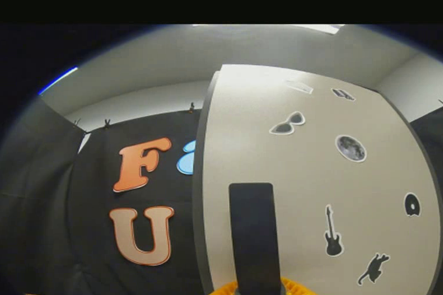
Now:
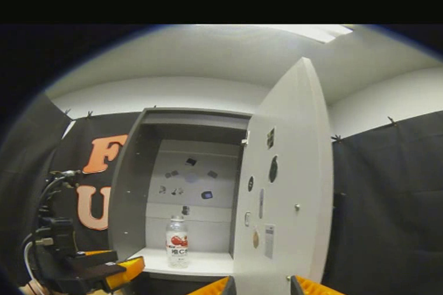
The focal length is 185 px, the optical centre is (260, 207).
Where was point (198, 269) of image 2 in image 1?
hidden
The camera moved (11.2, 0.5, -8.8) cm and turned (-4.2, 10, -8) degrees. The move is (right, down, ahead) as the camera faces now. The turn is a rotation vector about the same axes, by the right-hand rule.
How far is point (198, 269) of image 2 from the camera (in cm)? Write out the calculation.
Match in image 1: hidden, so can't triangulate
Depth by eye ≈ 54.5 cm
